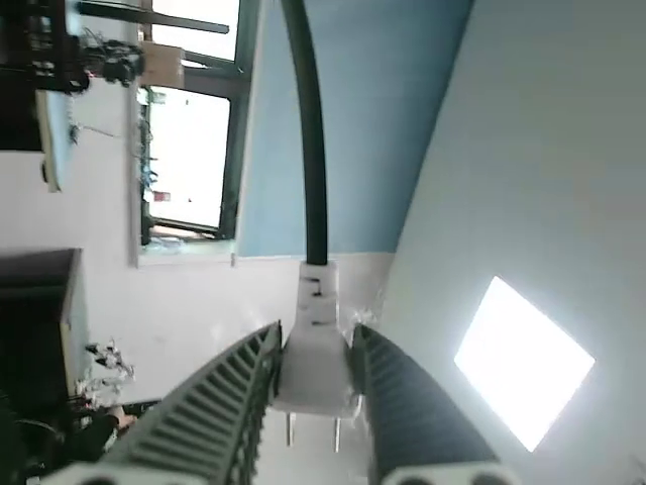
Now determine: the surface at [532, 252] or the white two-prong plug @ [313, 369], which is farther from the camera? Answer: That's the surface at [532, 252].
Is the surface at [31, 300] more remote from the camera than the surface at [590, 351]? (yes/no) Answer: Yes.
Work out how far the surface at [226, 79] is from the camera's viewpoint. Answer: Somewhere near 2.07 m.
